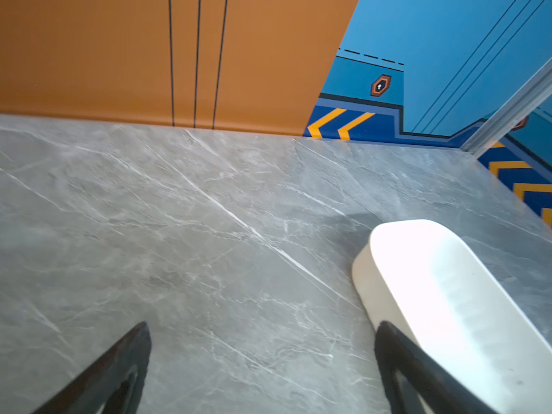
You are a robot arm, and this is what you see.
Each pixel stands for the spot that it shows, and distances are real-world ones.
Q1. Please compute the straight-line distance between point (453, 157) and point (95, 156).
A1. roughly 82.3 cm

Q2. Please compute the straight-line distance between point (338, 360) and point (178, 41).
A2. roughly 44.5 cm

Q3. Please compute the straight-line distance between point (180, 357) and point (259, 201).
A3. roughly 20.7 cm

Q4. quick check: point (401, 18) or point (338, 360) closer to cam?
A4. point (338, 360)

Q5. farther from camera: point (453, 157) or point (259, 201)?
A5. point (453, 157)

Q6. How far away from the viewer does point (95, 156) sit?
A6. roughly 31.0 cm

